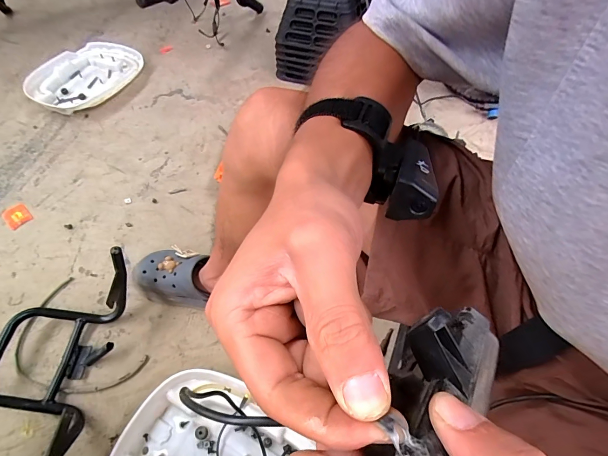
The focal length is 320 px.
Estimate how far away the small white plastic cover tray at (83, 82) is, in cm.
105.0
